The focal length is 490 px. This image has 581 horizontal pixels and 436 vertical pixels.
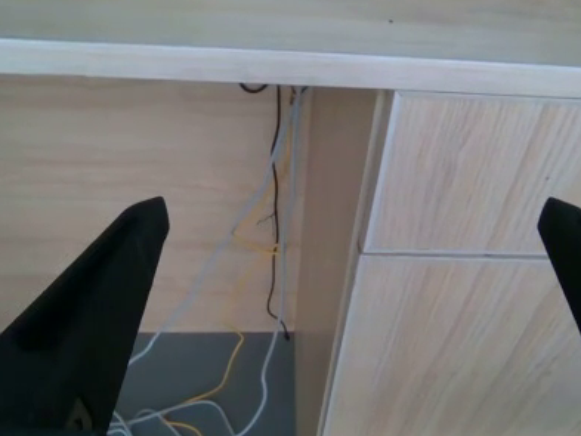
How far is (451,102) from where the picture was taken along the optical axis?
0.246 metres

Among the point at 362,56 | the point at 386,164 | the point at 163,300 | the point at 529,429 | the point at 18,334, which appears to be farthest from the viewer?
the point at 163,300

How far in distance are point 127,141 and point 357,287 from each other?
2.040 ft

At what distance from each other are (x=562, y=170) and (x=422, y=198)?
8.2 centimetres

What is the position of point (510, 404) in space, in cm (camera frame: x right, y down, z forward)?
(22.6, 19.1, 48.5)

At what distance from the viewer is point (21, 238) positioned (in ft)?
3.314

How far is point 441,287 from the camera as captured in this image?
348 millimetres

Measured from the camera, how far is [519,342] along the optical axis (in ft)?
1.317

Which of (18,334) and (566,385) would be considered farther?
(566,385)

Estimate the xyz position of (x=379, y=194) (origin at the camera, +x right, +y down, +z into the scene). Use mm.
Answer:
(52, -14, 286)

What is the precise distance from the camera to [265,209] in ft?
3.090

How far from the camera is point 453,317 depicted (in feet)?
1.225

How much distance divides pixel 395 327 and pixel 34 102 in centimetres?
69.7

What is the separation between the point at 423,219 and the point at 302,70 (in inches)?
4.87

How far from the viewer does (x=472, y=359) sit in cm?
42.0

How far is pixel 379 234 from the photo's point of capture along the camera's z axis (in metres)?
0.309

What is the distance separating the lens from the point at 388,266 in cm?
33.1

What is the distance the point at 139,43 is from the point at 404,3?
0.162 metres

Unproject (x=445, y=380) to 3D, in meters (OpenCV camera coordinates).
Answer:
(0.145, 0.152, 0.445)

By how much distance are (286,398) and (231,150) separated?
581mm

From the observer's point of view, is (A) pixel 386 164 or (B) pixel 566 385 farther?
(B) pixel 566 385

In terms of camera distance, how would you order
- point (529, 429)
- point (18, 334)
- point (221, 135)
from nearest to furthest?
point (18, 334) → point (529, 429) → point (221, 135)

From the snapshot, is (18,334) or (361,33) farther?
(361,33)
